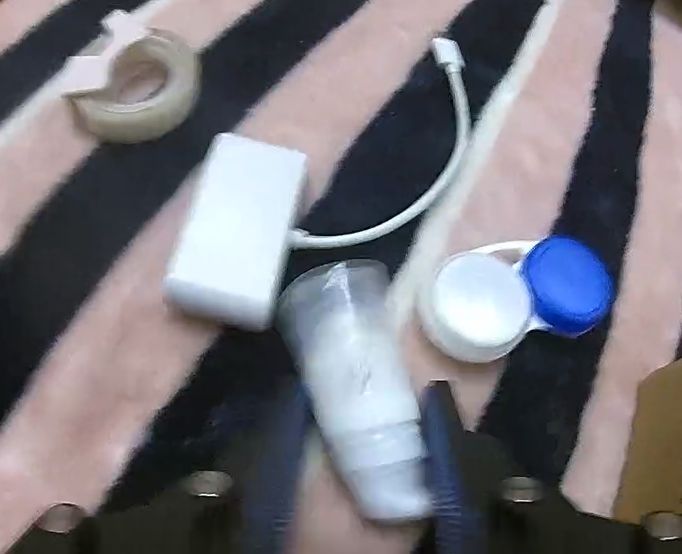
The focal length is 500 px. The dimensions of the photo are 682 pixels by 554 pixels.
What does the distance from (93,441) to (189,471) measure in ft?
0.08

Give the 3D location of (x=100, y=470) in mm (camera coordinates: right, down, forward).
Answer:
(-59, 47, 104)

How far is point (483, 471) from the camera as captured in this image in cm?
8.8

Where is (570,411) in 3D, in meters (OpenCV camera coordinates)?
(0.068, 0.040, 0.132)

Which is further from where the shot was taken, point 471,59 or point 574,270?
point 471,59

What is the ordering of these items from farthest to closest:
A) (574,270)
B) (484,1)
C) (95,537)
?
1. (484,1)
2. (574,270)
3. (95,537)

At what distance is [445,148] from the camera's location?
0.16 metres

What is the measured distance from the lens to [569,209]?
163 millimetres

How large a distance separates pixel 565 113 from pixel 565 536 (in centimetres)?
17.3

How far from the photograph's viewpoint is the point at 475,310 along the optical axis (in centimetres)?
12.6

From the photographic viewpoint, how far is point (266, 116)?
0.15m

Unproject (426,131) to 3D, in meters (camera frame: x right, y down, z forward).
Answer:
(0.029, -0.050, 0.163)

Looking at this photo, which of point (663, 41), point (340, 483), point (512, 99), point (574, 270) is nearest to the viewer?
point (340, 483)

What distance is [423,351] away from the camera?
0.434 feet

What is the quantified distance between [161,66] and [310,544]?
147mm

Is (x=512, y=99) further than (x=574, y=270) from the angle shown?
Yes

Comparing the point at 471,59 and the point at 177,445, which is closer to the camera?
the point at 177,445

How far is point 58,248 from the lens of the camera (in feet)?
0.40

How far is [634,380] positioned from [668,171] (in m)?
0.11

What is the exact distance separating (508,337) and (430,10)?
152 millimetres

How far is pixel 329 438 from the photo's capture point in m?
0.11

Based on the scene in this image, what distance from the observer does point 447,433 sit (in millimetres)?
101

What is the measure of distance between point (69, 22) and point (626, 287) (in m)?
0.23
